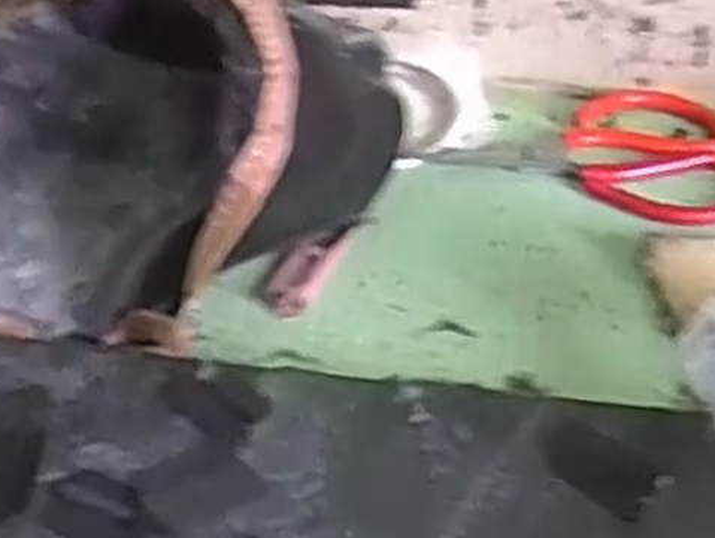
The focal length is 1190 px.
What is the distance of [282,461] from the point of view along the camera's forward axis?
0.45m

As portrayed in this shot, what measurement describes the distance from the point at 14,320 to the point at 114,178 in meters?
0.09

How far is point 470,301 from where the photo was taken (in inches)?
21.73

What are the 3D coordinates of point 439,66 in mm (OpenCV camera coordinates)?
(46, -113, 662)

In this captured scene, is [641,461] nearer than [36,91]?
Yes

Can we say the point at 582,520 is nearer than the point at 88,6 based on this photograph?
Yes

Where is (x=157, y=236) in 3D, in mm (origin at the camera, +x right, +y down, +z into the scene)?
(-82, -13, 485)

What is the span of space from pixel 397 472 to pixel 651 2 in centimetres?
31.2

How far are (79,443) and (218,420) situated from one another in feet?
0.17

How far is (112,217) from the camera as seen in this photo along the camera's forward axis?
20.98 inches

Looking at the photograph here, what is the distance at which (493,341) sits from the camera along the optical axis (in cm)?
53.9

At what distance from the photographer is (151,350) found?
0.48 metres

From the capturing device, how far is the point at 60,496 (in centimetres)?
42.6

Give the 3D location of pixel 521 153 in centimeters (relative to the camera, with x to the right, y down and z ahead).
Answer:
(8.6, -6.1, 62.5)

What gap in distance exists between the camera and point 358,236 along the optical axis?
56.7 centimetres

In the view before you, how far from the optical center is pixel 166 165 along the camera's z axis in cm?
54.9

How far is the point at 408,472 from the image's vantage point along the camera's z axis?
453mm

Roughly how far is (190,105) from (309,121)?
0.228 feet

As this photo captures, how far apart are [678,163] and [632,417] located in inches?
7.37

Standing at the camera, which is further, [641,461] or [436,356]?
[436,356]

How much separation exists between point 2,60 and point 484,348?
261mm
